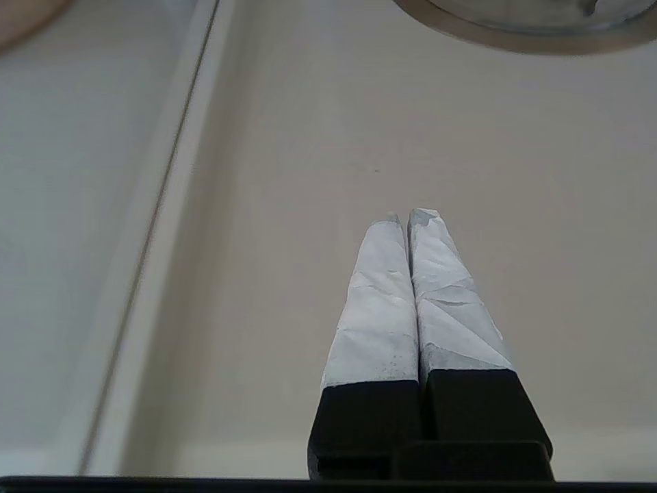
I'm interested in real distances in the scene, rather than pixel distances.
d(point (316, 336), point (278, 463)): 65mm
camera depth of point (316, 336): 243mm
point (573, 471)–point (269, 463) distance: 147mm
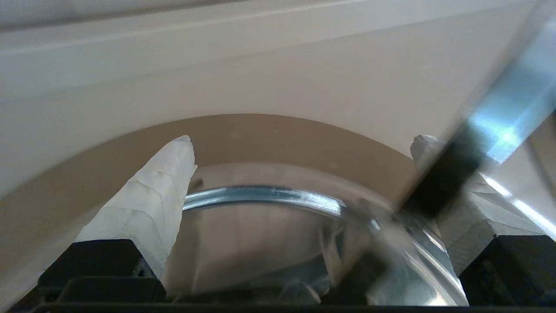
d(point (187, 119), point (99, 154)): 49mm
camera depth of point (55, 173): 138mm
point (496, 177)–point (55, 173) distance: 256mm
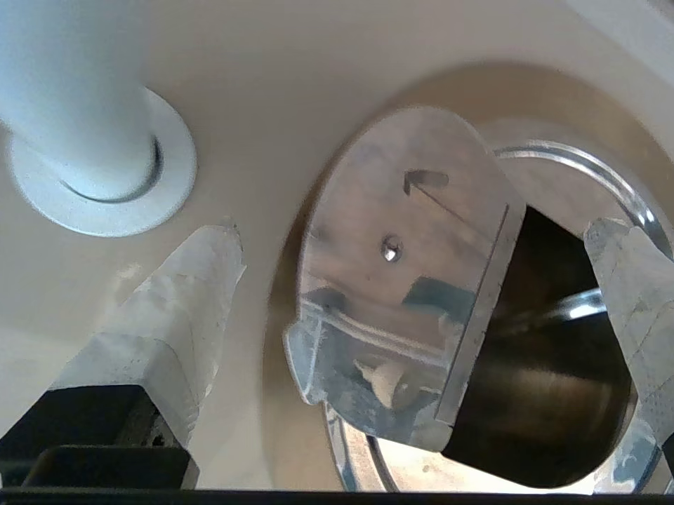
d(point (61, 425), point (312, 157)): 155mm
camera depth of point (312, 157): 205mm
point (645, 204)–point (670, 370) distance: 230mm
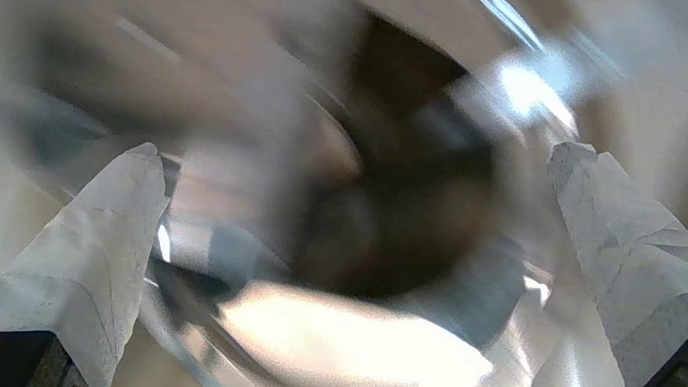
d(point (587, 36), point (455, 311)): 192mm
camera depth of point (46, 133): 185mm
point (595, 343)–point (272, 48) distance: 250mm
